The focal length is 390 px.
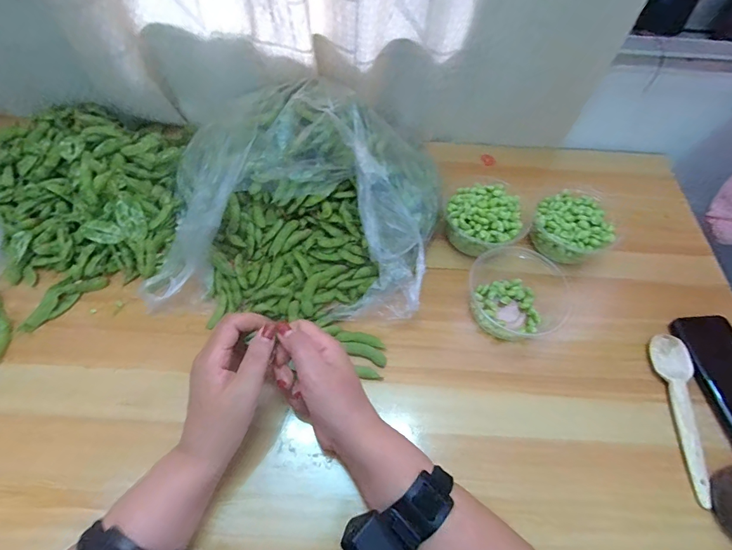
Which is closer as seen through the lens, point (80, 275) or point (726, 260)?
point (80, 275)

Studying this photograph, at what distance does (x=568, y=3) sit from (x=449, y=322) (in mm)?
415

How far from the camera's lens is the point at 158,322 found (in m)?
0.461

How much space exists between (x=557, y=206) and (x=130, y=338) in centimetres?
55.5

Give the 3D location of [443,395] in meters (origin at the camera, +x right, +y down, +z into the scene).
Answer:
(0.088, 0.137, 0.448)

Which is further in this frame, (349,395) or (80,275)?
(80,275)

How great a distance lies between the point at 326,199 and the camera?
0.507m

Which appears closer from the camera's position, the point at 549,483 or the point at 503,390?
the point at 549,483

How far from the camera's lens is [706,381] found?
0.458 metres

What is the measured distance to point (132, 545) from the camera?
0.294 meters

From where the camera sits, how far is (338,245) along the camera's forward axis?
49.6 centimetres

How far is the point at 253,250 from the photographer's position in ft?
1.629

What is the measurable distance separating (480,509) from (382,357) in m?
0.175

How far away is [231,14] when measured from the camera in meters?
0.508

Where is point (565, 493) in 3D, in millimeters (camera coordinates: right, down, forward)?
(207, 227, 408)

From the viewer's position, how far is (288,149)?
48.8 centimetres

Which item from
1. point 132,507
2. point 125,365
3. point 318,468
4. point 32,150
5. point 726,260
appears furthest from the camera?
point 726,260

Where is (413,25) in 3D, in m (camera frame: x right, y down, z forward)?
(0.062, -0.328, 0.516)

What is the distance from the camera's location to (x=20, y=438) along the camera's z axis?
40.0cm

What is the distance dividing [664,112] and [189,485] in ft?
2.590

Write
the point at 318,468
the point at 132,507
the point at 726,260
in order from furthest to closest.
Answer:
the point at 726,260
the point at 318,468
the point at 132,507

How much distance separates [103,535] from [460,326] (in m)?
0.395

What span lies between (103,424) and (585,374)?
542 mm
